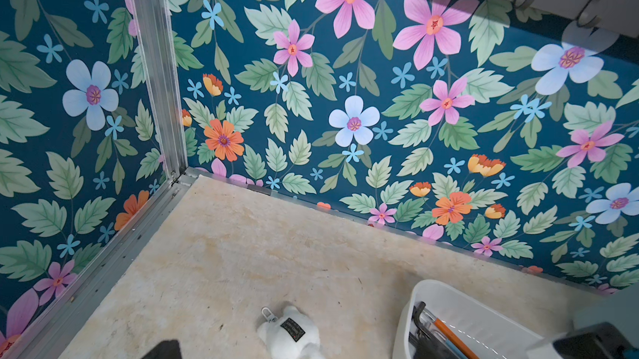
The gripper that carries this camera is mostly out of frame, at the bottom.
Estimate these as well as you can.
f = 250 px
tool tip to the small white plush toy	24.5 cm
